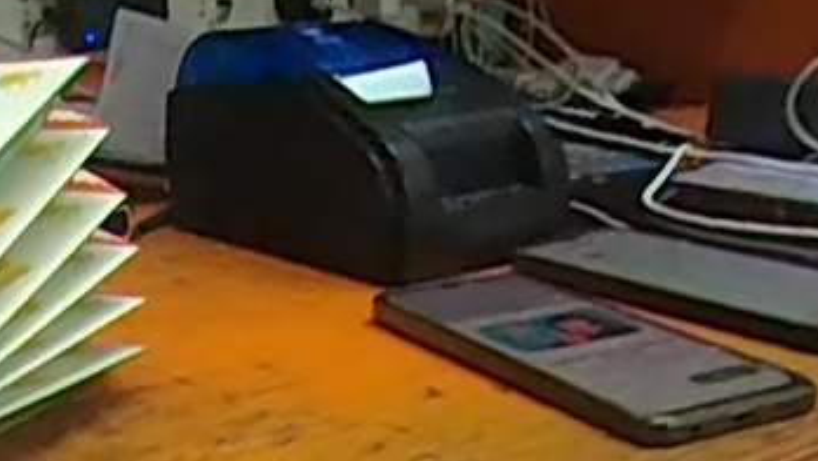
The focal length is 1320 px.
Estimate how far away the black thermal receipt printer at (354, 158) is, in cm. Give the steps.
Endpoints: (166, 100), (568, 210)
Real span: about 20.9 cm
Span in the image = sqrt((568 - 166)^2 + (210 - 100)^2) = 417 px
Distance = focal length * real span / span in the image = 1320 * 20.9 / 417 = 66.2 cm
